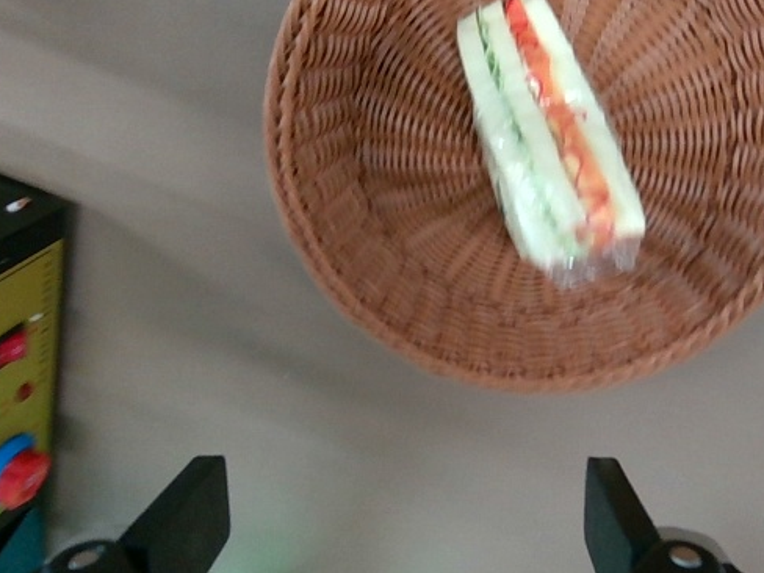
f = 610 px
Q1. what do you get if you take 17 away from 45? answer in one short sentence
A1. 45 minus 17 is 28.

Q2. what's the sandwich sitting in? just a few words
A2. in the wicker basket

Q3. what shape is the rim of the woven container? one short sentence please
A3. the rim is round.

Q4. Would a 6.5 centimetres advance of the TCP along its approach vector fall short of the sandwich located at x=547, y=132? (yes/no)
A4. yes

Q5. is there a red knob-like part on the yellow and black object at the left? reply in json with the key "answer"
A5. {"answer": "yes"}

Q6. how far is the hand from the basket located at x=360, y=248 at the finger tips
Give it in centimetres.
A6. About 22.4 centimetres.

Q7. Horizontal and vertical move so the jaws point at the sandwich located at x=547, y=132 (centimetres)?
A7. Move 5.3 centimetres to the right and 9.5 centimetres up to align with the sandwich located at x=547, y=132.

